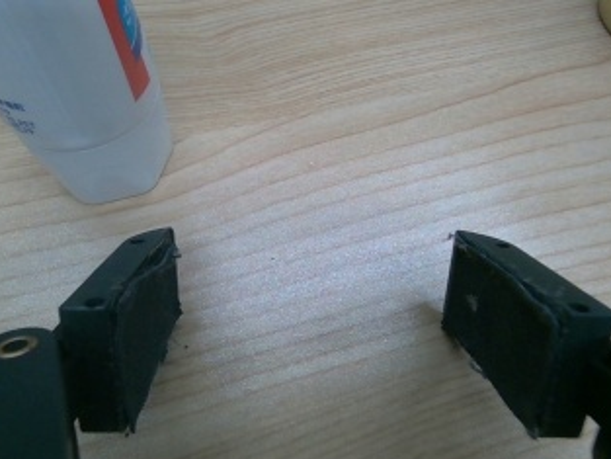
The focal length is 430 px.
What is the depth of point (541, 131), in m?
0.136
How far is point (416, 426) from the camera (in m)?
0.094
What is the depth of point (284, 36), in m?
0.159
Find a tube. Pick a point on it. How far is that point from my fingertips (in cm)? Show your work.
Where the fingertips would meet: at (307, 262), depth: about 11.4 cm
Tube: at (67, 92), depth: about 8.5 cm
Forward = object depth - fingertip depth = 8.5 - 11.4 = -2.9 cm
Right of the fingertips: about -5.1 cm
Down from the fingertips: about -3.6 cm
Total distance = sqrt(forward^2 + right^2 + down^2) = sqrt((-2.9)^2 + (-5.1)^2 + (-3.6)^2) = 6.9 cm
